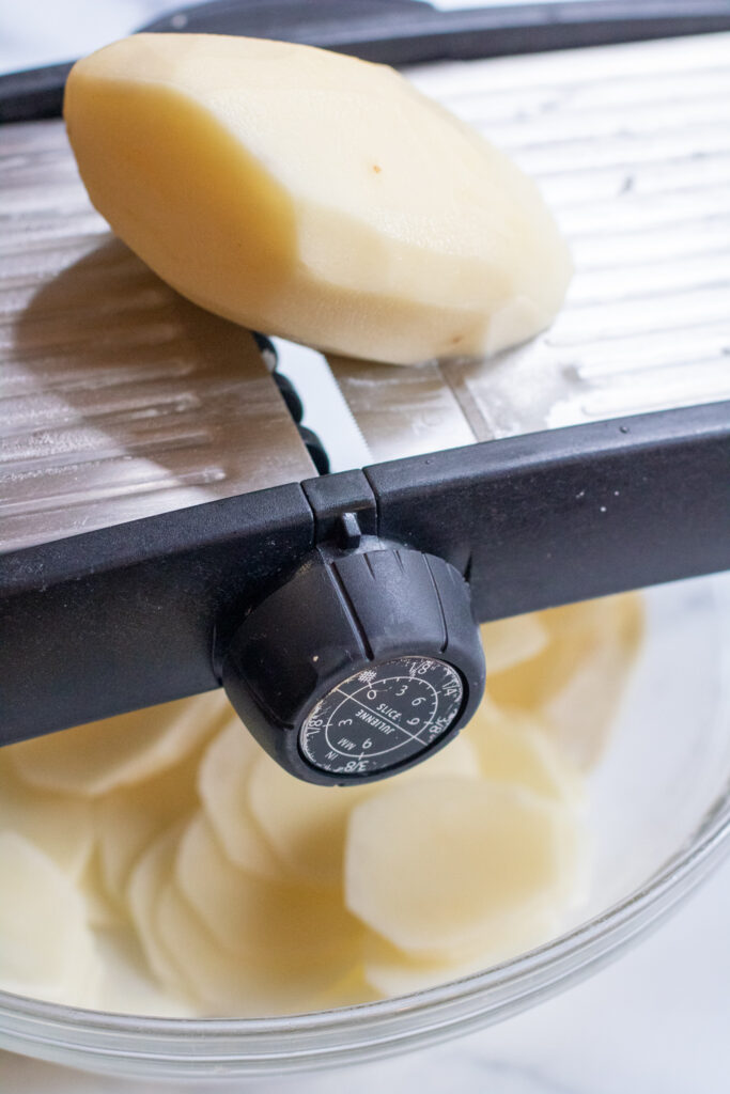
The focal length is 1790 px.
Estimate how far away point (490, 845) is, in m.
0.372
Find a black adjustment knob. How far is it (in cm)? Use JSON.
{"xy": [359, 665], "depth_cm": 31.1}
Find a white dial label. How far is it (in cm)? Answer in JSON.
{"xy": [382, 716], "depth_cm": 32.8}
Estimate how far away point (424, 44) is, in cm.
43.8
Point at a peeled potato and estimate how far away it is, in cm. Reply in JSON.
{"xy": [313, 196], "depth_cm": 32.5}
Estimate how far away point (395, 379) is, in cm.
35.2
